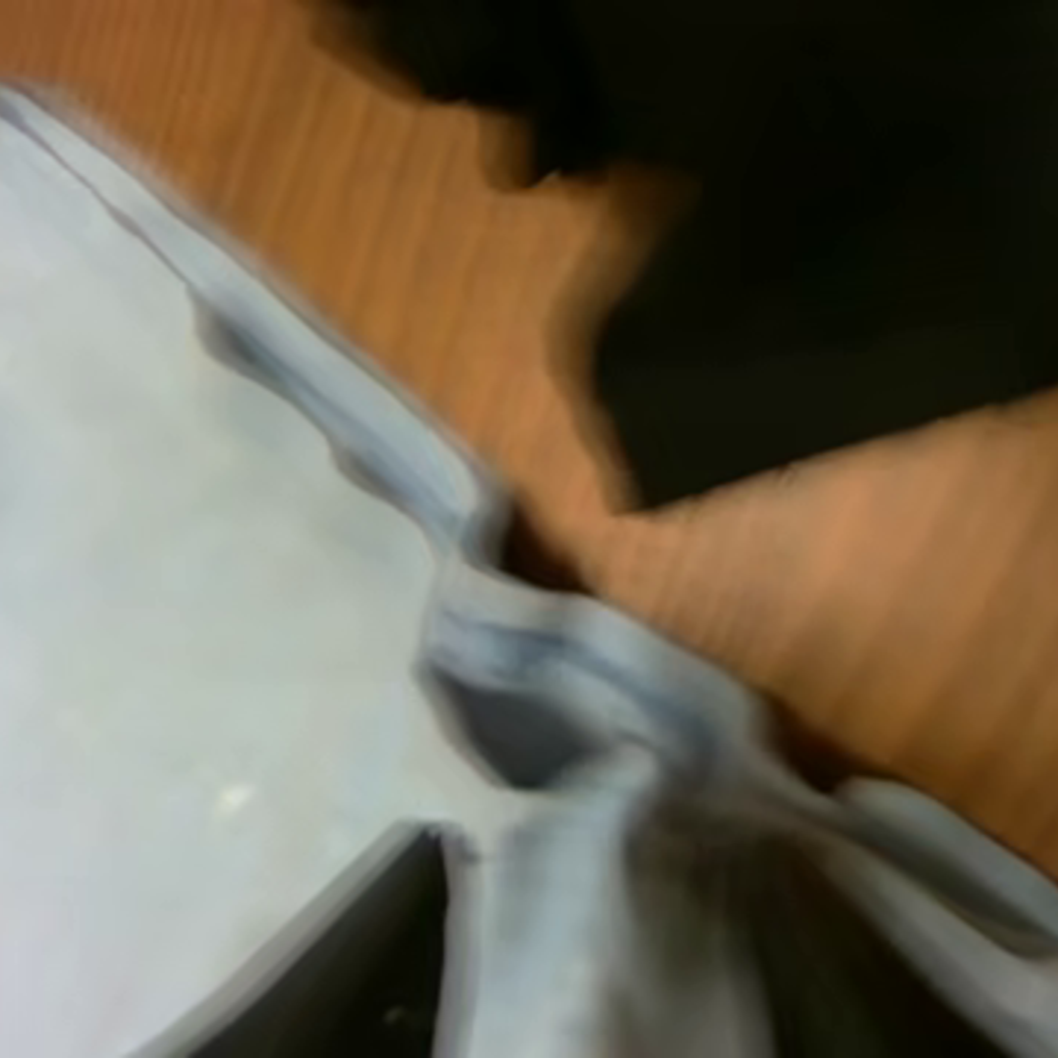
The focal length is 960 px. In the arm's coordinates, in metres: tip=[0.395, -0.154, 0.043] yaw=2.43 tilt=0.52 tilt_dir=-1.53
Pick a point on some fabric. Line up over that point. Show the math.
Fabric: pixel (180, 692)
Going straight down, the gripper lands at: (718, 747)
Gap right in the picture ≈ -0.107 m
Gap up in the picture ≈ -0.002 m
Picture right, in the arm's axes = (cos(yaw), sin(yaw)) = (cos(2.43), sin(2.43)) = (-0.757, 0.653)
Picture up, in the arm's axes = (-sin(yaw), cos(yaw)) = (-0.653, -0.757)
Move = gap right × picture right + gap up × picture up = -0.107 × (-0.757, 0.653) + (-0.002) × (-0.653, -0.757) = (0.082, -0.068) m
Target = tip + move = (0.395, -0.154) + (0.082, -0.068) = (0.477, -0.222) m
Length of the move = √(0.082² + (-0.068)²) = 0.107 m
Lined up before the move (within 0.02 m)? 0.107 ≥ 0.02, so no
